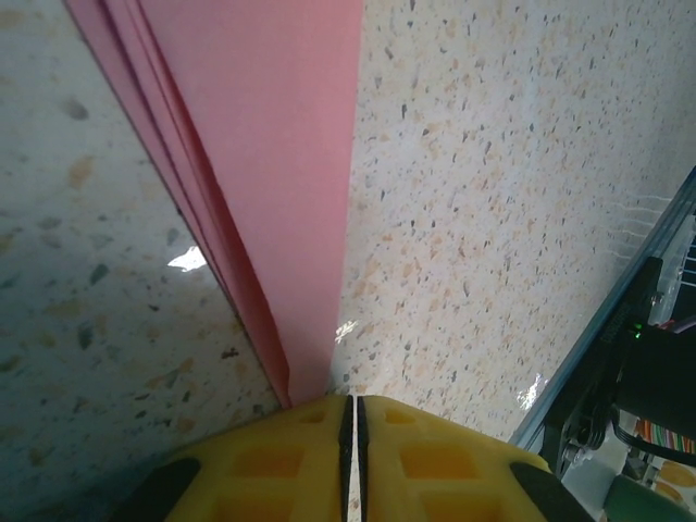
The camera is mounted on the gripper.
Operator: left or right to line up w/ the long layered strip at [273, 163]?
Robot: left
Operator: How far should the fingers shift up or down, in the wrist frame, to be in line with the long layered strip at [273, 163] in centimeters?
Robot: up: 5.6 centimeters
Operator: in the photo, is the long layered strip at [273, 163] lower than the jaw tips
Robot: no
